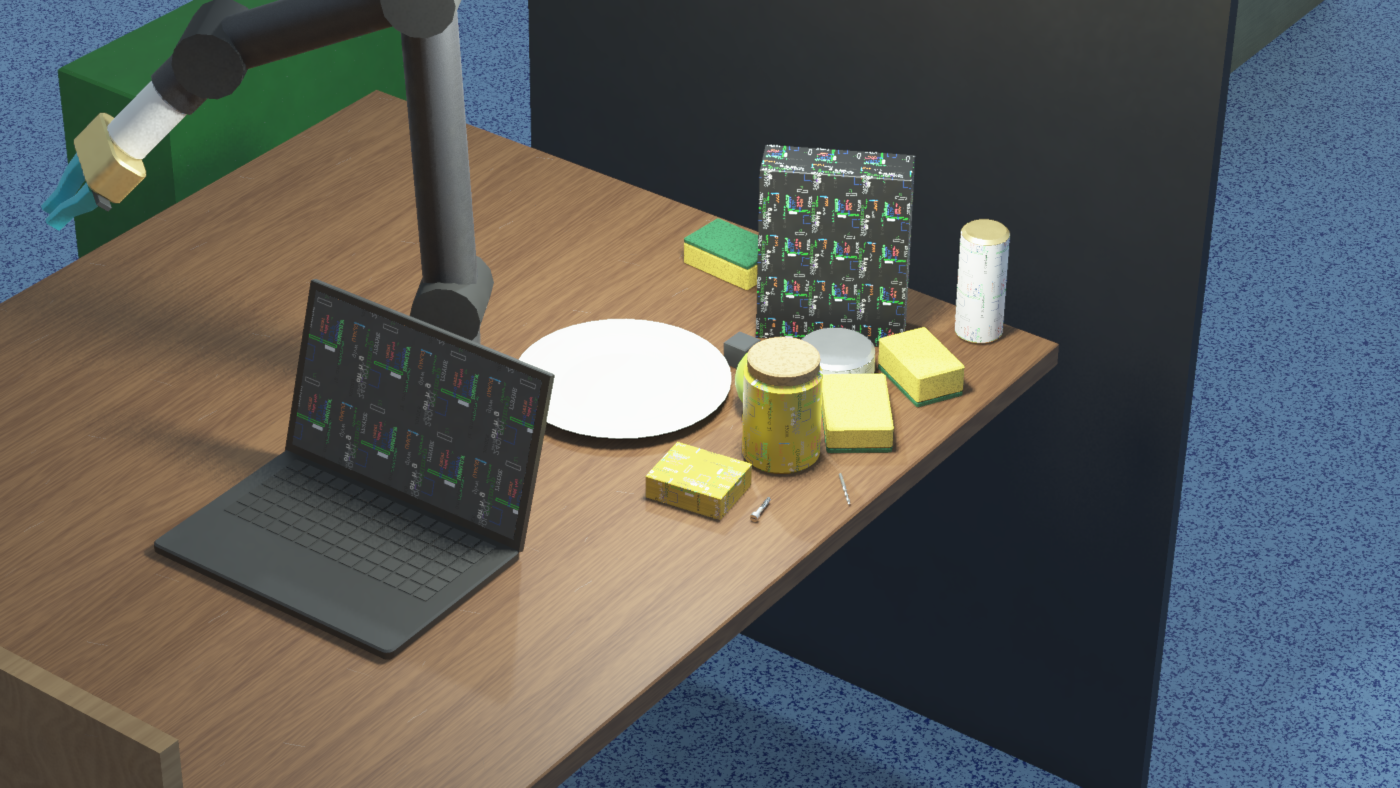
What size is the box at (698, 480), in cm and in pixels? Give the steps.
Actual size ≈ 9.5 cm
Edges: (654, 467), (742, 494)
Size in the image = √((742 - 654)² + (494 - 467)²) = 92 px
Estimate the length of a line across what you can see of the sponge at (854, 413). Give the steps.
Actual size ≈ 7.2 cm
Edges: (822, 413), (890, 413)
Size in the image = 890 - 822 = 68 px
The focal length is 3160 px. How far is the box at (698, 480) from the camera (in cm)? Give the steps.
Distance from the camera = focal length · actual size / size in the image = 3160 · 9.5 / 92 = 326.3 cm
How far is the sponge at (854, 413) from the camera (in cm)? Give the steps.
Distance from the camera = focal length · actual size / size in the image = 3160 · 7.2 / 68 = 334.6 cm
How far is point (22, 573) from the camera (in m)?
3.134
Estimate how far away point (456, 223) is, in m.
3.271
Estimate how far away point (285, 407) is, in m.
3.388
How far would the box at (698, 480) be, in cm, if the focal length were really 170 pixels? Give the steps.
Distance from the camera = focal length · actual size / size in the image = 170 · 9.5 / 92 = 17.6 cm
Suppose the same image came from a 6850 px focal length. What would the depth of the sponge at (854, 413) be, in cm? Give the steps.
Distance from the camera = focal length · actual size / size in the image = 6850 · 7.2 / 68 = 725.3 cm
